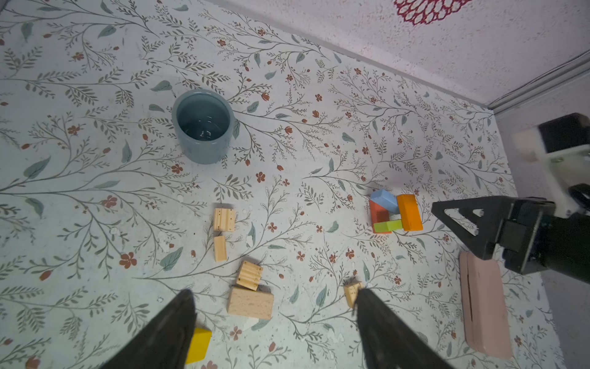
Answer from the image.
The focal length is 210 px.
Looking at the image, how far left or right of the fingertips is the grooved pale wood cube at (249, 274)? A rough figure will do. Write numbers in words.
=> four centimetres left
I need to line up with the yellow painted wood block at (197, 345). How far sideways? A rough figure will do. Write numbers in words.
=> nine centimetres left
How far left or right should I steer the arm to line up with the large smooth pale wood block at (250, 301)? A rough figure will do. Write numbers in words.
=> three centimetres left
